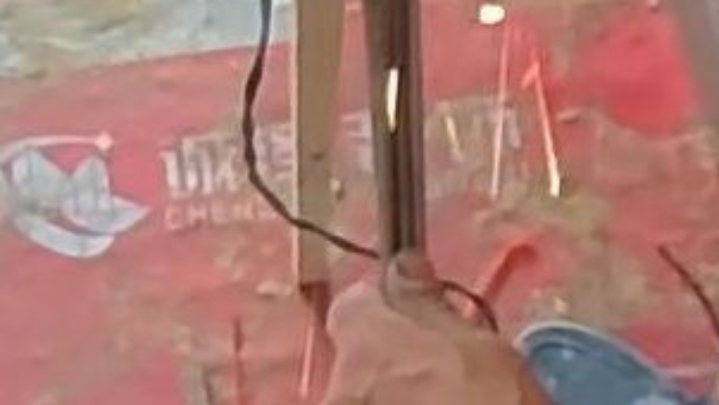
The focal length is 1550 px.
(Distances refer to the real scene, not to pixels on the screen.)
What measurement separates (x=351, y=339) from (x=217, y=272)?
0.91 meters

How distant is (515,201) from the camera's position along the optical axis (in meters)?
1.49

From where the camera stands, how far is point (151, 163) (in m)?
1.47

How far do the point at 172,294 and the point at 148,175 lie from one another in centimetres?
11.8

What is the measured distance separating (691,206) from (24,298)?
635mm

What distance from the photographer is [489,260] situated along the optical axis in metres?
1.46

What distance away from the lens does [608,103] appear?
1.52 meters

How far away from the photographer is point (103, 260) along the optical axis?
56.82 inches

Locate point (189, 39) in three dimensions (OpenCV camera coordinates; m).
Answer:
(-0.165, -0.158, 1.514)

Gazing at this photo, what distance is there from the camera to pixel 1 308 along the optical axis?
141.8 centimetres

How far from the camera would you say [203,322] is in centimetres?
143.8

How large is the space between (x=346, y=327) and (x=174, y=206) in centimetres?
91.6

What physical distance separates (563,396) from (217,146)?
401mm

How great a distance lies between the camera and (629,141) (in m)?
1.51

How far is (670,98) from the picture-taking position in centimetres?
151.5

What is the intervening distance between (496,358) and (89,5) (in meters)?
1.06

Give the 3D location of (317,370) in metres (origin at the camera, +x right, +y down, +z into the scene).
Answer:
(-0.038, 0.155, 1.430)

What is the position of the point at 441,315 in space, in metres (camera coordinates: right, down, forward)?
(0.030, 0.041, 0.563)
